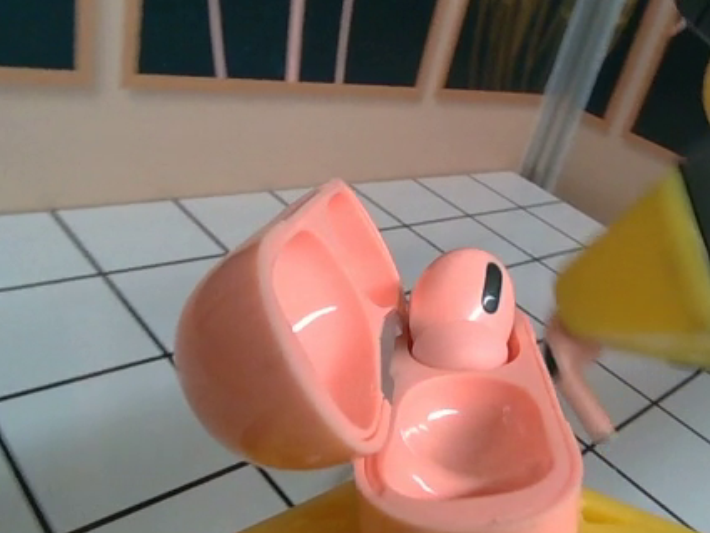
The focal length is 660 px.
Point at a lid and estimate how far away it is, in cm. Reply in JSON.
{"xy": [279, 328], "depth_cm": 5.1}
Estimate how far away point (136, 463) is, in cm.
33.5
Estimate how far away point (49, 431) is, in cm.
33.7
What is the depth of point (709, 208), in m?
0.126
